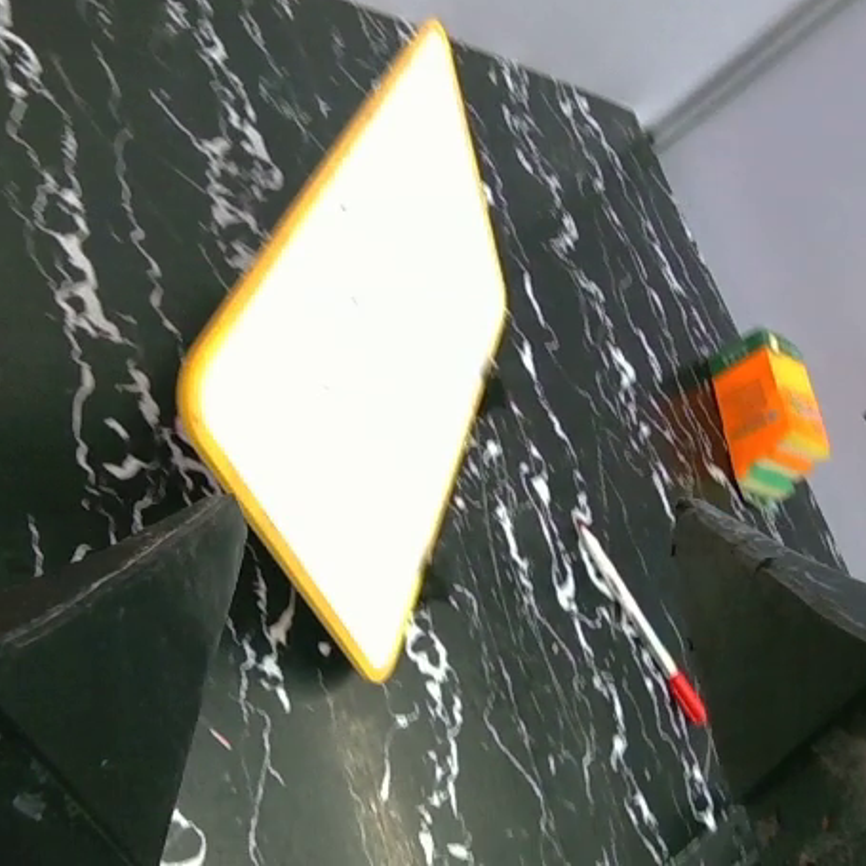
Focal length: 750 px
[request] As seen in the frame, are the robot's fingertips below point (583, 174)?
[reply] Yes
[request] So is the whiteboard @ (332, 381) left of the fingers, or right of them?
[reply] Left
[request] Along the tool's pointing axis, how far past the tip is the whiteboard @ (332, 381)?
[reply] 12.8cm
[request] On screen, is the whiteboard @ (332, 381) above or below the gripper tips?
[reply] Above
